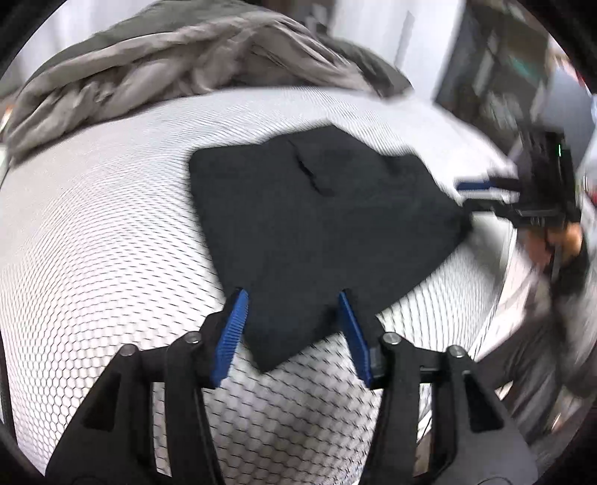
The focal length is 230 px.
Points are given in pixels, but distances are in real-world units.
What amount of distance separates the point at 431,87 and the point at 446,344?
8.370 ft

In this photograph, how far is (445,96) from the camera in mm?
1633

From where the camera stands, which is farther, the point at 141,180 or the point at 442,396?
the point at 141,180

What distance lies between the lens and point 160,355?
0.066 m

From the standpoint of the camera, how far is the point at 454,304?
172 millimetres

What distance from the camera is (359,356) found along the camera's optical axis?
0.073 metres

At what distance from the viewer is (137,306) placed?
0.141 meters

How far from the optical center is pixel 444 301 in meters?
0.173

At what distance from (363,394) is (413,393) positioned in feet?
0.320

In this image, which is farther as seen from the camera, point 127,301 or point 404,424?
point 127,301

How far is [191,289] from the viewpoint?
162mm

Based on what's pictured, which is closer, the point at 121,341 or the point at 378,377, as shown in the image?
the point at 378,377

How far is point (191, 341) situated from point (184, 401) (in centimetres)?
2.7

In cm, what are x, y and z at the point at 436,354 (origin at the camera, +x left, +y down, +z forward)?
(-5.2, 4.2, 6.5)

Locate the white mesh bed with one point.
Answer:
[93, 243]

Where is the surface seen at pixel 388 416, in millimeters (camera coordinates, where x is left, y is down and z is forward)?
(-24, 44, 42)

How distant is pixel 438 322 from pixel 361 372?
0.139 meters

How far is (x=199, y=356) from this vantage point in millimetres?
65
